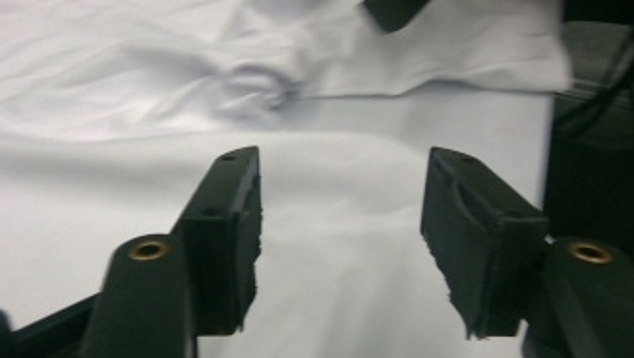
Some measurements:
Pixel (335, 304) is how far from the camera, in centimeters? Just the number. 15.1
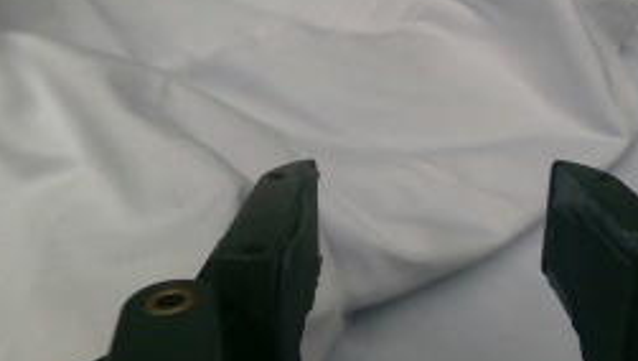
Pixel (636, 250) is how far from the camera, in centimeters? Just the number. 6.7
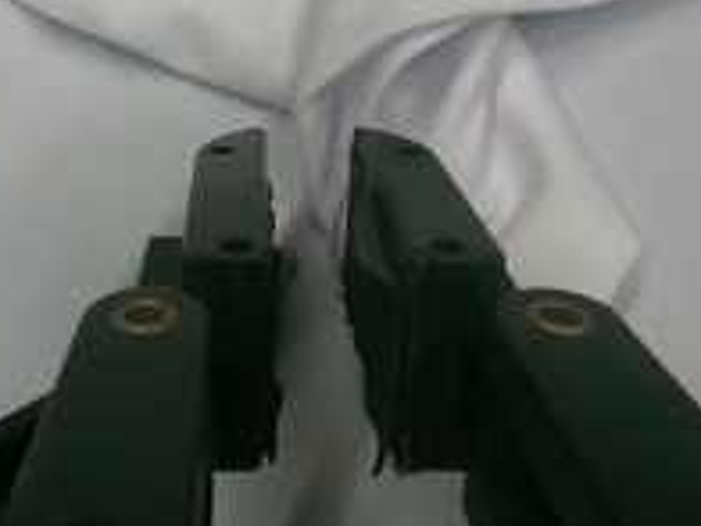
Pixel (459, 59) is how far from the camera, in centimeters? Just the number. 11.2
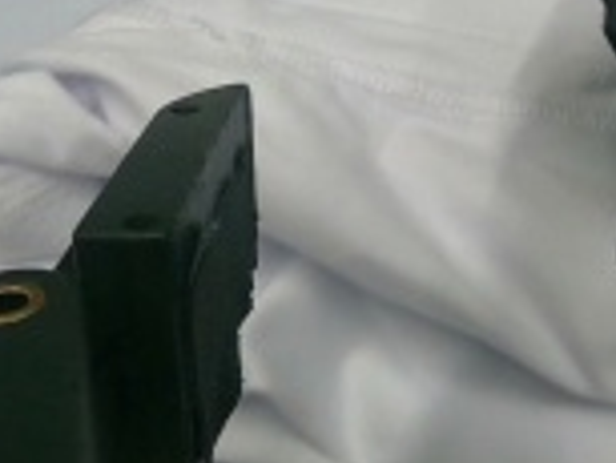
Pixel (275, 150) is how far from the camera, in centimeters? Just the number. 14.5
